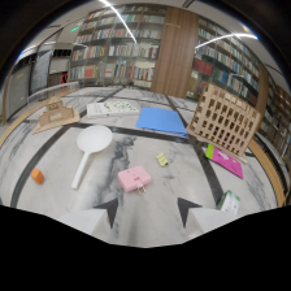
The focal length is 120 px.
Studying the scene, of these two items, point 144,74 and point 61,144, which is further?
point 144,74

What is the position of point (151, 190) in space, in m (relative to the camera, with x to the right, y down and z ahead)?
(0.013, 0.102, 0.249)

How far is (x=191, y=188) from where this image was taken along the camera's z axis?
0.26 meters

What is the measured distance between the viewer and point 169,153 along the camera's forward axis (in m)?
0.37

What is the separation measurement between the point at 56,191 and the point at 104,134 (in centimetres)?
23.3

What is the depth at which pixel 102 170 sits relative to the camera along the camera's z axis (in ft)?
0.89

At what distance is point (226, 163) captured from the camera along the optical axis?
1.211 ft

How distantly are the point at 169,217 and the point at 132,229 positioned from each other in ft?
0.26

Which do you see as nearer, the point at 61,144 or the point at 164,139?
the point at 61,144

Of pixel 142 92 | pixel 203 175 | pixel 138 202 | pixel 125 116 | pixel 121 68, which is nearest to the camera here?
pixel 138 202

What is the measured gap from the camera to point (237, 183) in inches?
11.39

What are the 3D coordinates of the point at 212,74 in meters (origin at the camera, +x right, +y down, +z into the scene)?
(1.371, -1.472, 1.658)

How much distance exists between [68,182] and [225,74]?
2.87 meters

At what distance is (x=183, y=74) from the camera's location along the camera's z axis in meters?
1.65

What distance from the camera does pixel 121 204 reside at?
0.21 m

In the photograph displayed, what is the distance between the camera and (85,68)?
5.567 feet

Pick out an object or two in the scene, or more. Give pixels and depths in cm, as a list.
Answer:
- magenta card (225, 160): 38.5 cm
- small green-white box (229, 200): 18.9 cm
- pink plug adapter (134, 177): 24.3 cm
- blue folder (161, 121): 56.6 cm
- wooden rack (224, 120): 41.6 cm

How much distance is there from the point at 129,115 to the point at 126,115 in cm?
1.5
